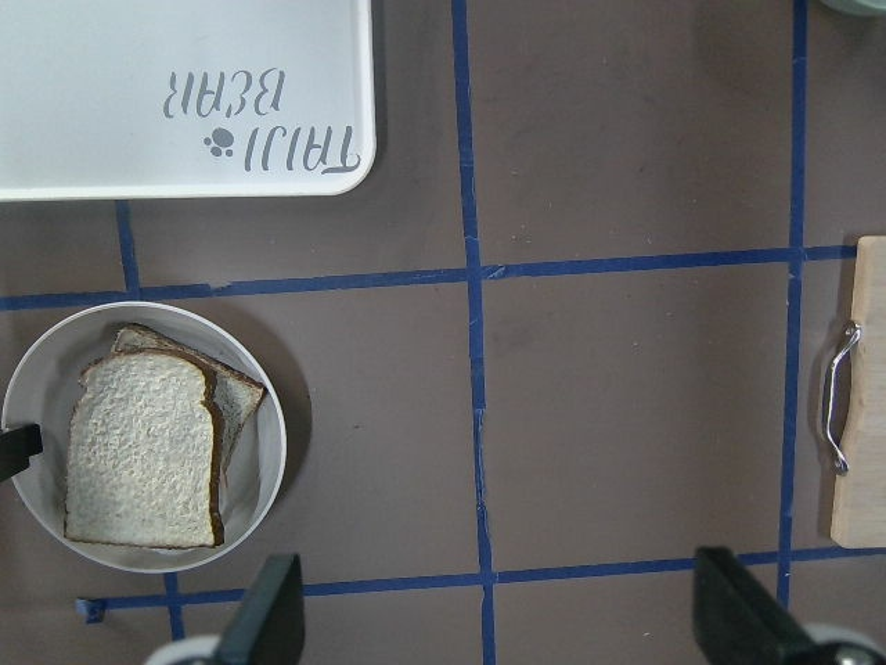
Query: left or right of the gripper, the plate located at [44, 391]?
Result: left
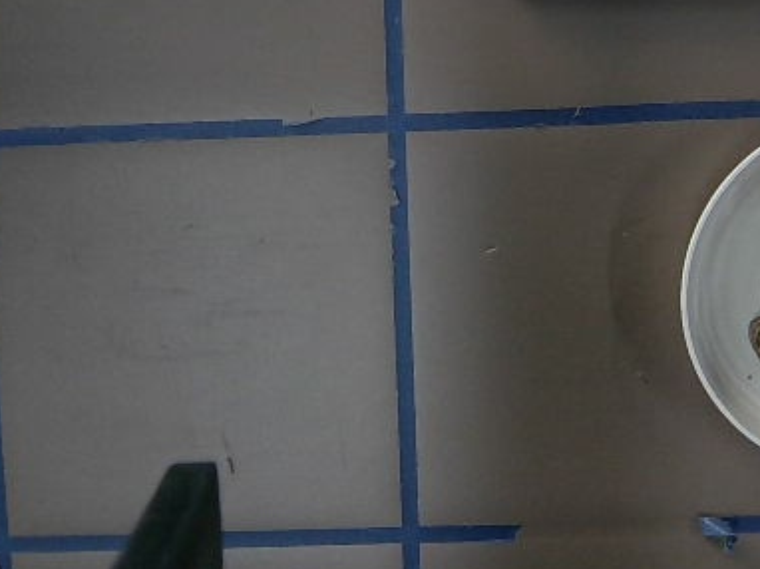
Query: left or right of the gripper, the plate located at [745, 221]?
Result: right
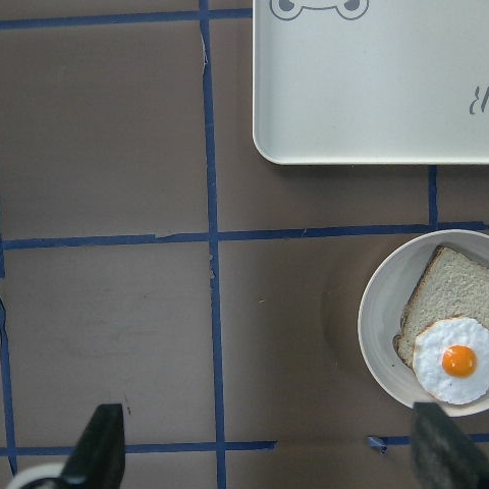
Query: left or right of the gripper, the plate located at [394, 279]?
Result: right
